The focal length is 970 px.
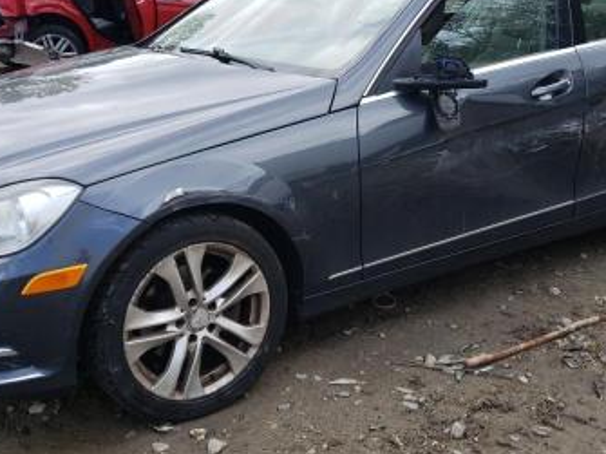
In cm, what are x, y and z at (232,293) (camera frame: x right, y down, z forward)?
(-24, 23, 334)

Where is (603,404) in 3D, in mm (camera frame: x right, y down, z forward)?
(1093, 644, 3514)

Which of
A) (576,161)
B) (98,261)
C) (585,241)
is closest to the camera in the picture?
(98,261)

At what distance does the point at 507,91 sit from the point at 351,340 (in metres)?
1.22

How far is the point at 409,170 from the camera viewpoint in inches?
145

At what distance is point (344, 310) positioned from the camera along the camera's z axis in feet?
14.0

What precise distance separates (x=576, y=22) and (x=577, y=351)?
58.6 inches

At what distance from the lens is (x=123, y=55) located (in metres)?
4.37

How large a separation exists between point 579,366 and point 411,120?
1.18 m

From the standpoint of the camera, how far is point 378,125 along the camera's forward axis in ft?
11.8

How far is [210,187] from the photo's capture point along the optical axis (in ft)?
10.4

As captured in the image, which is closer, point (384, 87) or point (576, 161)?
point (384, 87)

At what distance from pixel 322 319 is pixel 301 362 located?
0.41 meters

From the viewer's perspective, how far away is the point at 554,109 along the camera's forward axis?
414 centimetres

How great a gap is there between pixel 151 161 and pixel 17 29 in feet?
22.8

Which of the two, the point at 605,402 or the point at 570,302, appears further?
the point at 570,302

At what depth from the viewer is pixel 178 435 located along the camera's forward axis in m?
3.29

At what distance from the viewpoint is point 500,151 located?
3976mm

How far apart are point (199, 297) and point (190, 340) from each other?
15 cm

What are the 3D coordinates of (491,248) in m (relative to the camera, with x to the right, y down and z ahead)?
(0.80, 0.09, 4.11)

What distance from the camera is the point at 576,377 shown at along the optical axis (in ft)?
12.2

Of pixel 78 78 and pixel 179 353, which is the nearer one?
pixel 179 353

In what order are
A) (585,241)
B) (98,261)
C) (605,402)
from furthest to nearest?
(585,241)
(605,402)
(98,261)
